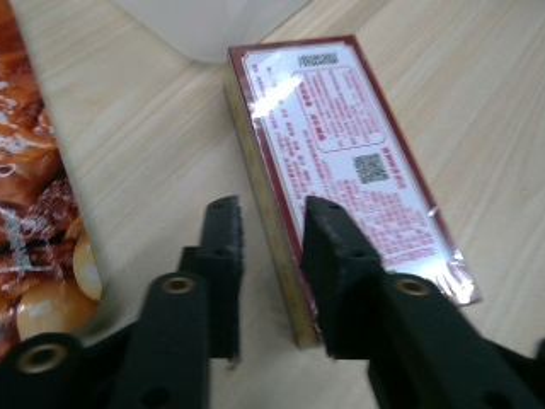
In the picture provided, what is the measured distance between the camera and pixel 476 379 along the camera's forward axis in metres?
0.050

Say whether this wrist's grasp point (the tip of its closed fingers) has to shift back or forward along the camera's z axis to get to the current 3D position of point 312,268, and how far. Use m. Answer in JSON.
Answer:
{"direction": "back", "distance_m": 0.022}

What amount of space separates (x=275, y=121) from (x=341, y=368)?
0.095 metres

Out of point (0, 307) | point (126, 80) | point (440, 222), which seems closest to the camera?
point (0, 307)

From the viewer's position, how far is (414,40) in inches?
8.24

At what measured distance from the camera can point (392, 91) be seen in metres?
0.192

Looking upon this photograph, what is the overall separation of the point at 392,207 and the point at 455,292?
0.114 feet

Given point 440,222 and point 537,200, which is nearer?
point 440,222

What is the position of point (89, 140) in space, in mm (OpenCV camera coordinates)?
(-78, -27, 151)

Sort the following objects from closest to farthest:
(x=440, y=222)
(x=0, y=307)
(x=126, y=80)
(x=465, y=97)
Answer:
(x=0, y=307) < (x=440, y=222) < (x=126, y=80) < (x=465, y=97)

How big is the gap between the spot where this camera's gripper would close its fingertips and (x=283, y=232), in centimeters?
1.5

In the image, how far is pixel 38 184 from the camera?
5.15 inches

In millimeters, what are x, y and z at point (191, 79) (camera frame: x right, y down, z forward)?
(-39, -59, 173)

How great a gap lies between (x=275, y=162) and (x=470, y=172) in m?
0.102

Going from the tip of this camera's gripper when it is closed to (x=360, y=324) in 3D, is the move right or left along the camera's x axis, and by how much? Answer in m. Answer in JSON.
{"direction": "right", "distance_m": 0.019}

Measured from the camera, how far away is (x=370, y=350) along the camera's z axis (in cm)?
7.9

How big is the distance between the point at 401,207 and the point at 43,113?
0.146 m

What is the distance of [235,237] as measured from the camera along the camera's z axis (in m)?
0.084

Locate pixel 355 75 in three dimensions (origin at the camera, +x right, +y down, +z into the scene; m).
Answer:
(0.034, -0.054, 0.158)

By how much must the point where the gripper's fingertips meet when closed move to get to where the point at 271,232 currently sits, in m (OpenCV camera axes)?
(0.000, 0.003, 0.027)

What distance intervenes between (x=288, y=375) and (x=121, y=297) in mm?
67

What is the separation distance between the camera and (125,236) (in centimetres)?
13.9

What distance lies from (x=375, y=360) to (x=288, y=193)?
68 mm

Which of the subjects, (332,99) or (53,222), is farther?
(332,99)

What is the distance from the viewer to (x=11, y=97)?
0.470 ft

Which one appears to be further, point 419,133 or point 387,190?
point 419,133

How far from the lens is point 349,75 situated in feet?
0.517
